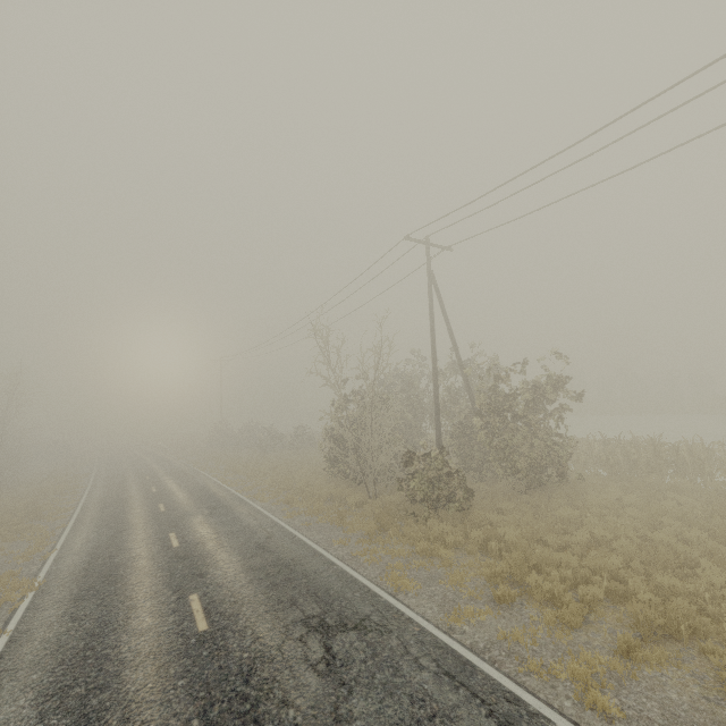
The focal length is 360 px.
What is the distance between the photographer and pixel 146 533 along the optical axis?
550 inches

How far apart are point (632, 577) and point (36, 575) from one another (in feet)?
55.1

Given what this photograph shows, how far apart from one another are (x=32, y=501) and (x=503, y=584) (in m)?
25.4

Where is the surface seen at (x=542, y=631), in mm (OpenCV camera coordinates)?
(3347, 4994, 6758)

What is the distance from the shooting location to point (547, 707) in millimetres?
5027

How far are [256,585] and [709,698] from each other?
850 centimetres

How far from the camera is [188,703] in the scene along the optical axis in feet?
18.1

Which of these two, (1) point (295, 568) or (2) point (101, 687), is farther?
(1) point (295, 568)

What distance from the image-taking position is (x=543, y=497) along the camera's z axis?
45.2ft

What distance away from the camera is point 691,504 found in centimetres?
1222

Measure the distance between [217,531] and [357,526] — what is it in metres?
5.27

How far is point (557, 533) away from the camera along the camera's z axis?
1123 cm

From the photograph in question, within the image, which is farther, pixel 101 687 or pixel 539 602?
pixel 539 602

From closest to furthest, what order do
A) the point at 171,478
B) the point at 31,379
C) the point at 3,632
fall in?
the point at 3,632 → the point at 171,478 → the point at 31,379

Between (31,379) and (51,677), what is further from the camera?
(31,379)

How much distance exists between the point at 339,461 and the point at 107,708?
1483 centimetres

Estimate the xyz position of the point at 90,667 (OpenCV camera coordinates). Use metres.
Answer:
(-4.96, 5.54, 6.60)

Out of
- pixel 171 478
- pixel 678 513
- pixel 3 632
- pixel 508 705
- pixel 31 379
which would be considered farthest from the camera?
pixel 31 379

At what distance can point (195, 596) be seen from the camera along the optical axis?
8766mm

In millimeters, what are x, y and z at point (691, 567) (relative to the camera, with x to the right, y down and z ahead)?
(7725, 4817, 8539)

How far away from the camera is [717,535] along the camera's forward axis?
935 centimetres

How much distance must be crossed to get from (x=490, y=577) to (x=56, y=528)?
62.5 ft
